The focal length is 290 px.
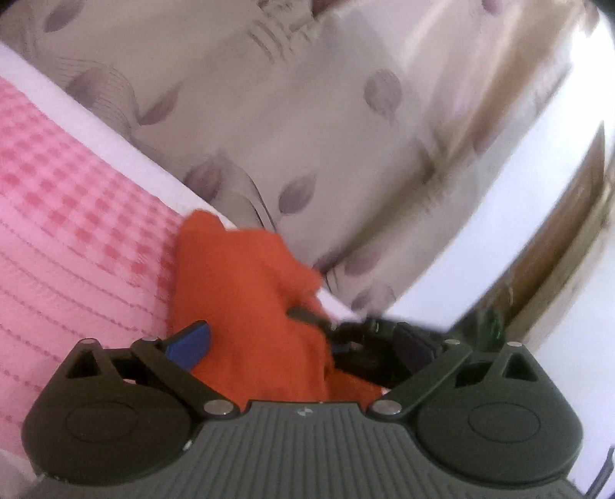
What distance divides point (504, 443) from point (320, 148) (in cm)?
45.7

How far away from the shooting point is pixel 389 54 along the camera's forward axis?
37.1cm

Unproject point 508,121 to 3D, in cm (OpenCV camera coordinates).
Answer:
(42.2, -28.3, 43.4)

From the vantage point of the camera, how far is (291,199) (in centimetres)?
47.7

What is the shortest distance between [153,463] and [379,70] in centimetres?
51.1

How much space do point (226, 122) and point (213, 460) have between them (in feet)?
1.337

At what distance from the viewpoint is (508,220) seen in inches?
28.82

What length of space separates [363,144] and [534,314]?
1.201 m

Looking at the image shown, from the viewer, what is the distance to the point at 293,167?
1.462 feet

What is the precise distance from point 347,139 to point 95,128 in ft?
1.247

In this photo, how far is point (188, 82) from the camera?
0.311 m

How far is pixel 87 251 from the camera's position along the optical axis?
0.156m

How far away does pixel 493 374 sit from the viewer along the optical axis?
0.066 metres

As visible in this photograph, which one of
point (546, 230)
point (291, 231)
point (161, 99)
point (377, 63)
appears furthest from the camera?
point (546, 230)

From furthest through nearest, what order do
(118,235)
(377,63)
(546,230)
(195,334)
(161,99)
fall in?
1. (546,230)
2. (377,63)
3. (161,99)
4. (118,235)
5. (195,334)

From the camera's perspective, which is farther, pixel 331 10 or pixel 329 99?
pixel 329 99

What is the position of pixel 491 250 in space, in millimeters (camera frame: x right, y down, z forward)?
(587, -26, 772)

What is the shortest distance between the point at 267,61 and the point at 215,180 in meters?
0.195

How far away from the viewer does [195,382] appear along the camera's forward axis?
0.230 feet

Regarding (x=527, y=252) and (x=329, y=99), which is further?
(x=527, y=252)

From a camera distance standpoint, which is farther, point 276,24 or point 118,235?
point 276,24

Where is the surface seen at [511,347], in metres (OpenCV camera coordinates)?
(0.073, 0.032, 0.079)

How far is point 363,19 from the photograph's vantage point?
1.059ft
